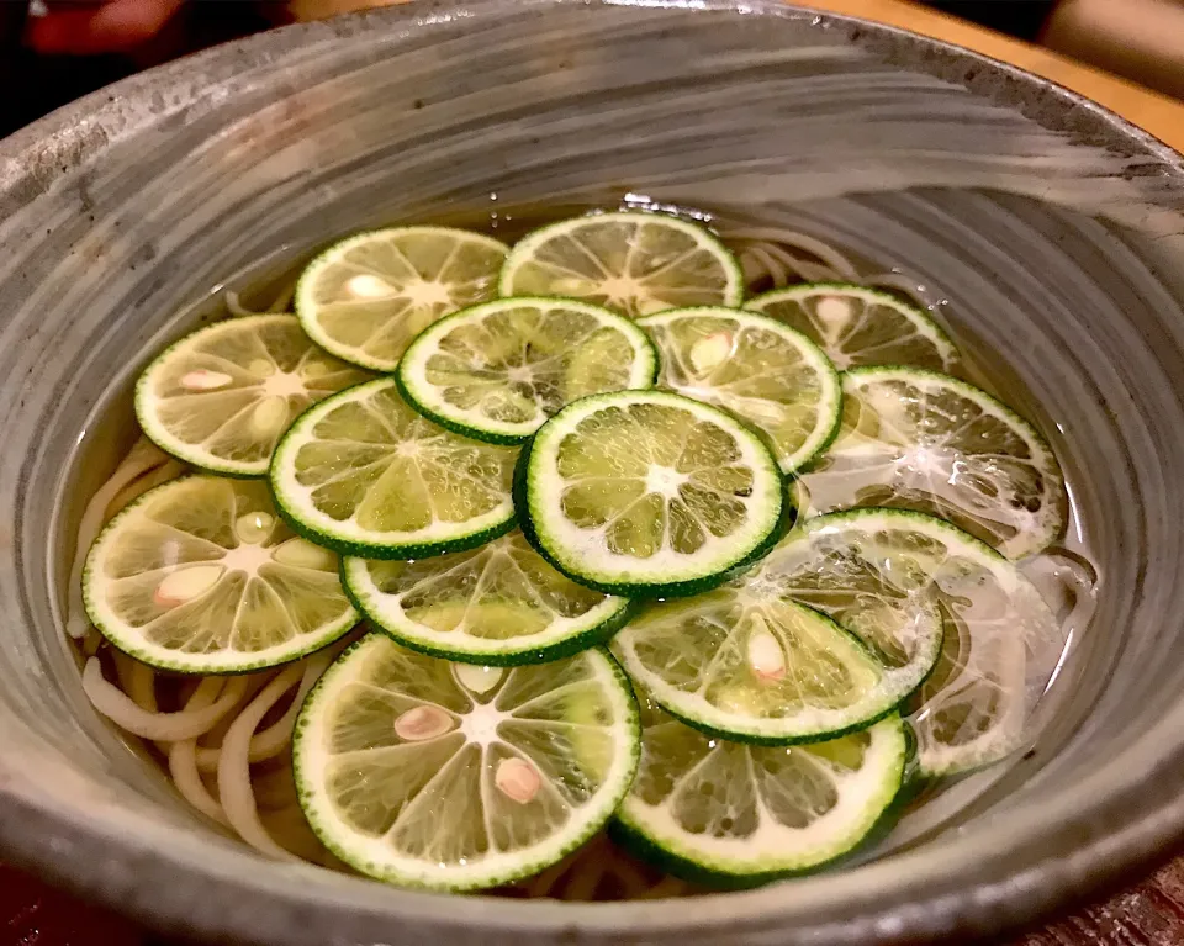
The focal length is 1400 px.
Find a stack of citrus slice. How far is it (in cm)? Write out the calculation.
Position in the image: (596, 545)
Endpoints: (130, 508), (1047, 612)
Size in pixels = sqrt((1047 - 130)**2 + (612 - 508)**2) = 923 px
Real size ~ 12.5 cm
Depth = focal length * real size / size in pixels = 1400 * 12.5 / 923 = 19.0 cm
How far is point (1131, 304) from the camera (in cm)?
20.7
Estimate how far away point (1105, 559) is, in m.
0.199
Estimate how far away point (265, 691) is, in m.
0.187
